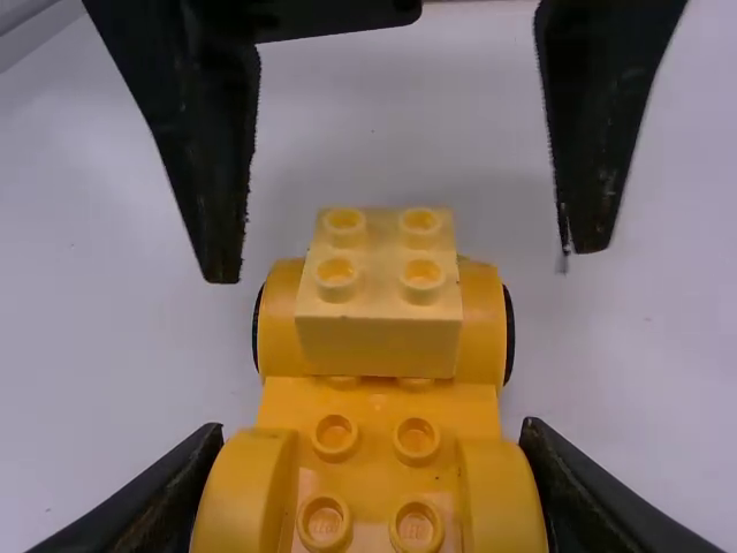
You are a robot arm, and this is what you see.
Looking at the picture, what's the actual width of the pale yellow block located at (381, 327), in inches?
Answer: Somewhere near 1.2 in.
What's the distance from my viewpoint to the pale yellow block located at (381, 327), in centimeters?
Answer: Somewhere near 8.6 cm.
